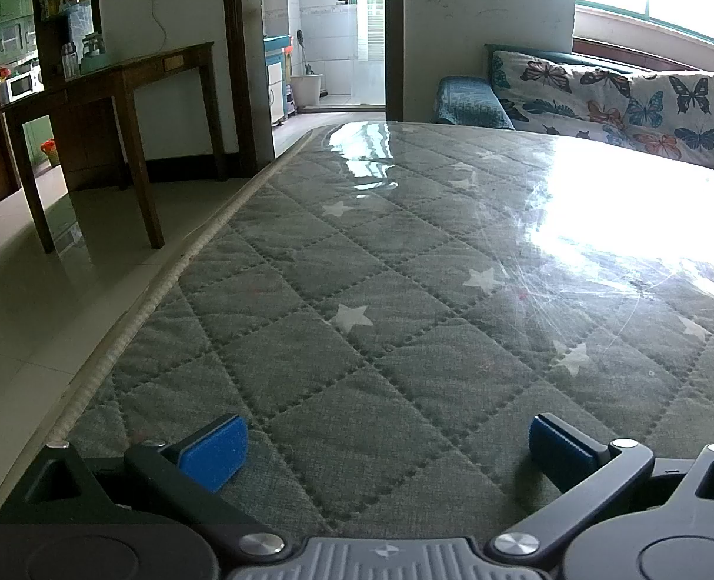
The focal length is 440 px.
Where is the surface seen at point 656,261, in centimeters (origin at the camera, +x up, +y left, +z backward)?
(2.1, -19.4, -23.7)

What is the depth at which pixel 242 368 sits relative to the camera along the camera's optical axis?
0.594 feet

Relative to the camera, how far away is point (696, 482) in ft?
0.20

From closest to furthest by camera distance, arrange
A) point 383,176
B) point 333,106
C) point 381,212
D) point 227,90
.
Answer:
point 381,212 < point 383,176 < point 227,90 < point 333,106

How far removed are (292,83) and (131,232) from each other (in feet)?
7.30

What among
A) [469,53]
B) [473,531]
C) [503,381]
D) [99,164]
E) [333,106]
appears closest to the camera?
[473,531]

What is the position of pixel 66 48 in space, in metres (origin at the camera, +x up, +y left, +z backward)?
(1.066, 1.289, -1.379)

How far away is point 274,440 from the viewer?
0.15m

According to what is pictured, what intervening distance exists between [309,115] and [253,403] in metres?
3.58

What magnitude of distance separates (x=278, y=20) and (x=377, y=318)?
4081mm

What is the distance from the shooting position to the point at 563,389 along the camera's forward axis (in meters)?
0.16

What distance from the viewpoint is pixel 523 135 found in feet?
1.52

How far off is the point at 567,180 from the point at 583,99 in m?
1.43

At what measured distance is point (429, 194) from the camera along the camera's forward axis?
0.32 metres

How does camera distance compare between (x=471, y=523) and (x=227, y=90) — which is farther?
(x=227, y=90)

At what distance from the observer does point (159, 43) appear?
5.986 feet

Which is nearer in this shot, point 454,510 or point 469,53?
point 454,510

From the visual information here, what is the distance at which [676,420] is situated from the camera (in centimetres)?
13.9

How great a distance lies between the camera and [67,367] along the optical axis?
1138 mm

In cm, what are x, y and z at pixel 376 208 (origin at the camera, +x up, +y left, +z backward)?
(5.7, -1.3, -30.2)

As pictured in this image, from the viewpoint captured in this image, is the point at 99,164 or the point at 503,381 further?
the point at 99,164

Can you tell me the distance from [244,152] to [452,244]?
2095 millimetres

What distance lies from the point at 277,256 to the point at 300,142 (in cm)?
24.1
